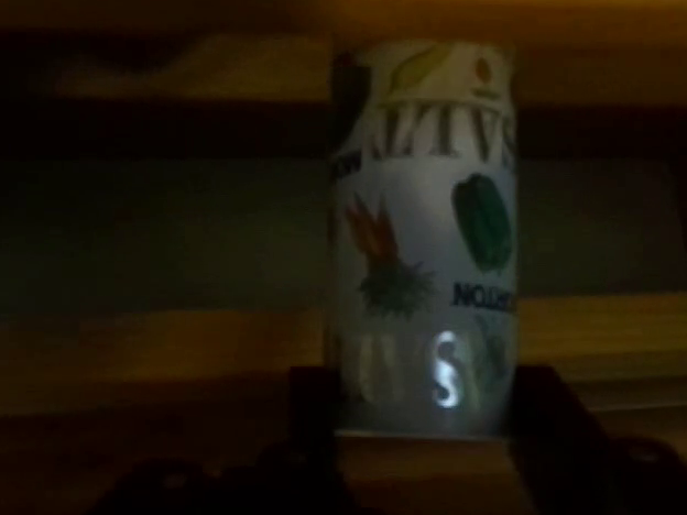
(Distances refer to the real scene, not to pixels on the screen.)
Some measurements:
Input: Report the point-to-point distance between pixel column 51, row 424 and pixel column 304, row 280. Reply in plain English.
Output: ~0.260 meters
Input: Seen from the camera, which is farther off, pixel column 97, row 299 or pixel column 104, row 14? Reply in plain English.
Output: Pixel column 97, row 299 is the more distant one.
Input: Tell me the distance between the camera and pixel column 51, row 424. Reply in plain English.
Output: Around 0.222 meters.
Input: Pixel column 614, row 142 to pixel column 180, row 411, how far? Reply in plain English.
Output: About 0.381 meters, straight-line.
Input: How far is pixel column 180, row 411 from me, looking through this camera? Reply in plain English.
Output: 0.234 meters from the camera.
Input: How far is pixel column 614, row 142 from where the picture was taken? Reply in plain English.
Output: I'd say 0.526 meters.
